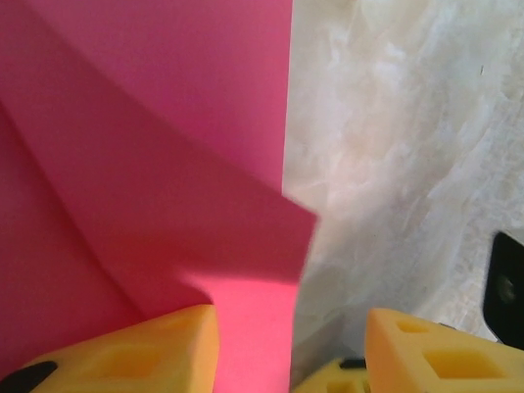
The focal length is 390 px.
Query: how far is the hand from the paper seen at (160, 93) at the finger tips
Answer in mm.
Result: 61 mm
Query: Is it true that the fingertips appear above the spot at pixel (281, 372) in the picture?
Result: yes
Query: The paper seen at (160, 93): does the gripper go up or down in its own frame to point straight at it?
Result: up
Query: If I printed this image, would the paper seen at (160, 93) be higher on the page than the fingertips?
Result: yes
